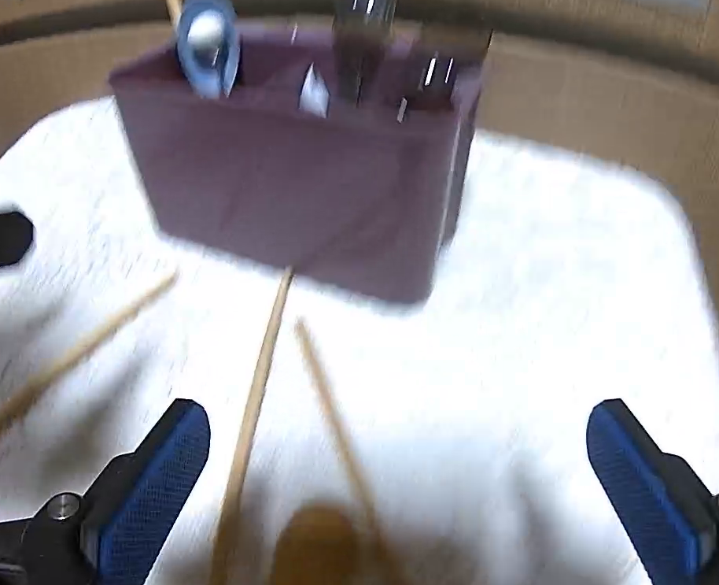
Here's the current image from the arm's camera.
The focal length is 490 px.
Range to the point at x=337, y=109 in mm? It's about 177 millimetres away.
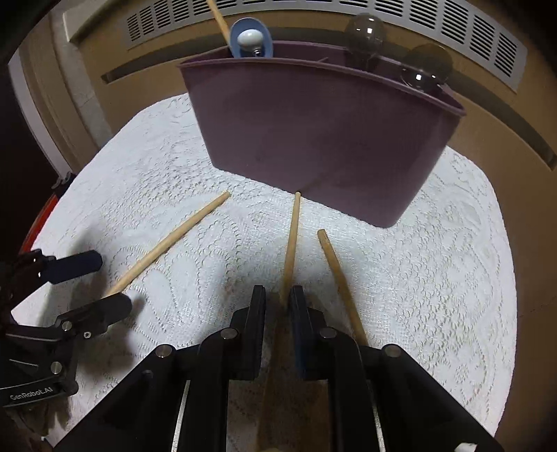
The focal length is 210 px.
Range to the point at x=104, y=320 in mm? It's about 85 millimetres away.
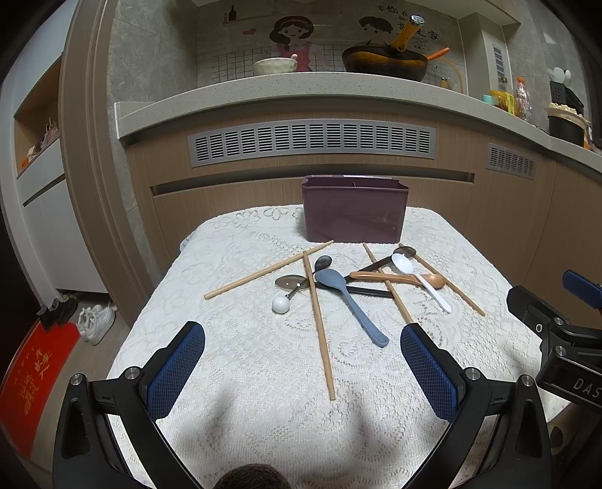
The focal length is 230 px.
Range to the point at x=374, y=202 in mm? It's about 368 millimetres away.
